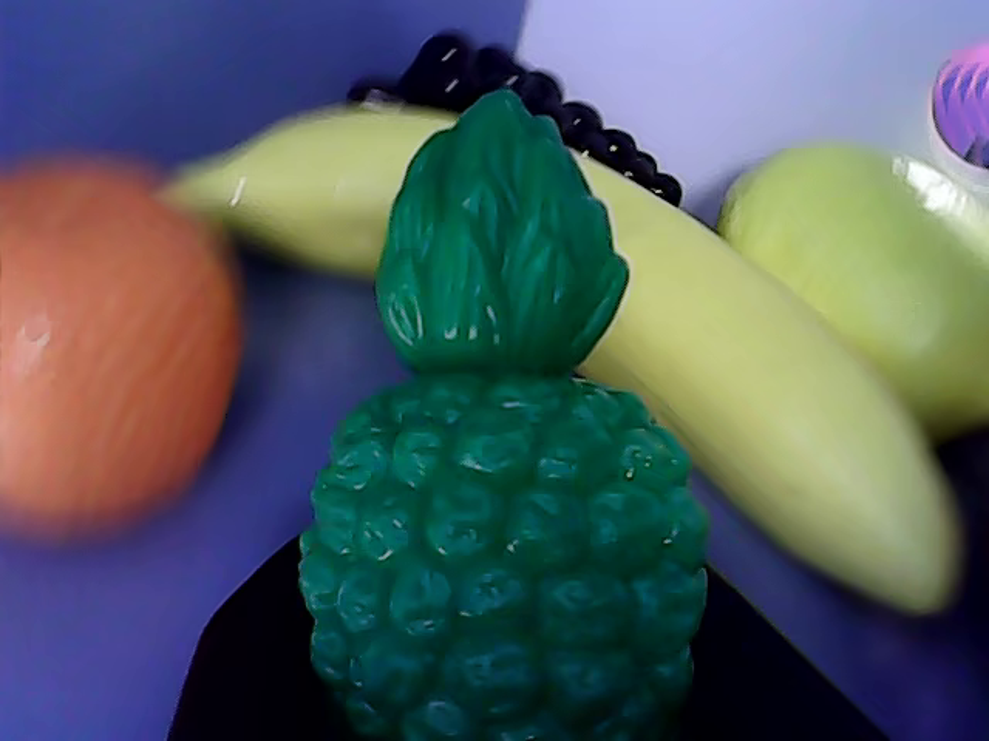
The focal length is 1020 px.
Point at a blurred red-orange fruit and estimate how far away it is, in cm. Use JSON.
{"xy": [108, 341], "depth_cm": 11.0}
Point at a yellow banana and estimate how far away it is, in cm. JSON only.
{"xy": [757, 402], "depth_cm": 16.0}
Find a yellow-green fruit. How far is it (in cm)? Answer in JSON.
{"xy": [866, 263], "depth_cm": 18.8}
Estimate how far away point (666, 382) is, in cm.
17.0
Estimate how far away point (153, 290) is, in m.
0.114
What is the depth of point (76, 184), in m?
0.118
